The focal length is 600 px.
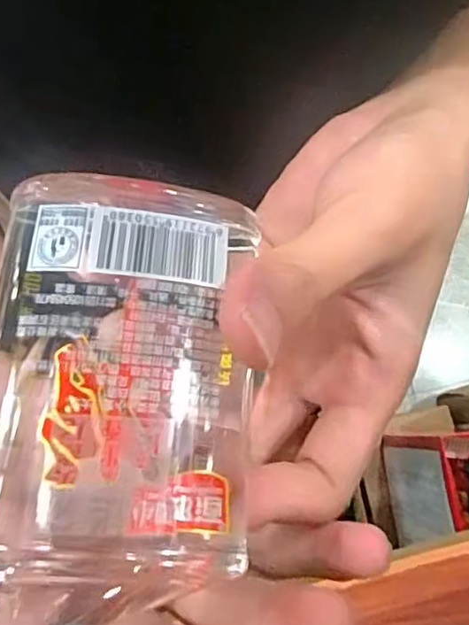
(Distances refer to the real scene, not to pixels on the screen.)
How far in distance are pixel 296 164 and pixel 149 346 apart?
110 millimetres

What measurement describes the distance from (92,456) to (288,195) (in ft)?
0.406

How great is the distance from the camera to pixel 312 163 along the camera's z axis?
21.7cm

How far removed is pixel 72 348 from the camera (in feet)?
0.453

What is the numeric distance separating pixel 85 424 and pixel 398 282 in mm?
99

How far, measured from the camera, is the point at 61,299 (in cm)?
14.1

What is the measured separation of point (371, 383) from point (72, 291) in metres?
0.093

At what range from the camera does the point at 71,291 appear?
14.2cm

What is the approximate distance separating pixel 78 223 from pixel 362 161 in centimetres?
8.4

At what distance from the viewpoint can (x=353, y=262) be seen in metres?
0.162

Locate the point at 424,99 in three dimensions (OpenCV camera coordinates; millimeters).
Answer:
(67, -76, 203)

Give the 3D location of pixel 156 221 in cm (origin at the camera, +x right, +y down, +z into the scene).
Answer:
(-1.9, -2.4, 15.0)

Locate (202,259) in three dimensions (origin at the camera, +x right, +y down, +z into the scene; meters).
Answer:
(-0.008, -0.014, 0.151)

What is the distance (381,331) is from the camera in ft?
0.604

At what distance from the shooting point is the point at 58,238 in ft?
0.477

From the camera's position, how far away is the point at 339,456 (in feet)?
0.604

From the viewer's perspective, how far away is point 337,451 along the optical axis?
0.185m
